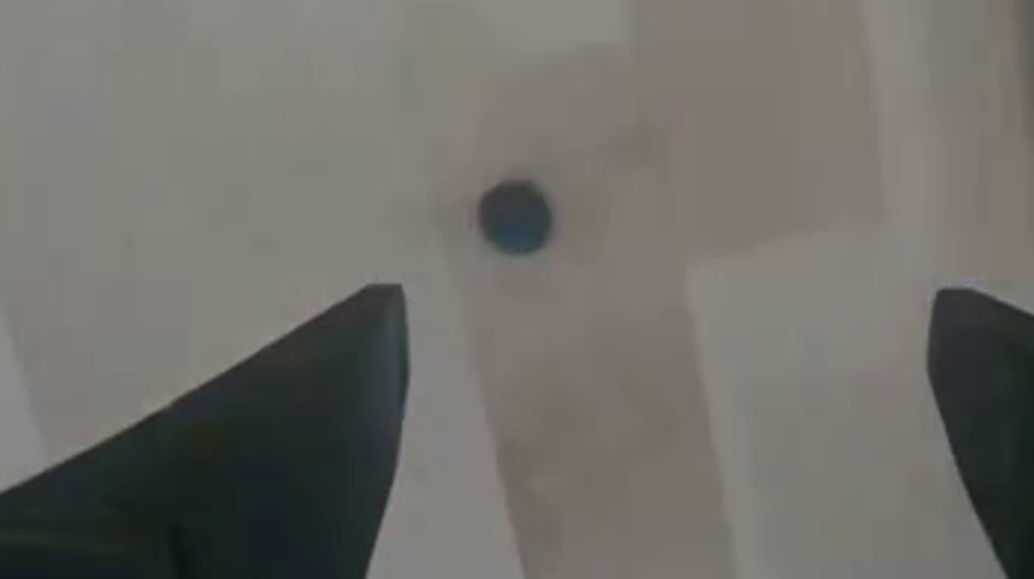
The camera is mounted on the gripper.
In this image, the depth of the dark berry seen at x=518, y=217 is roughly 20.1 centimetres.
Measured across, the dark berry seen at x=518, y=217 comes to 1.5 centimetres.
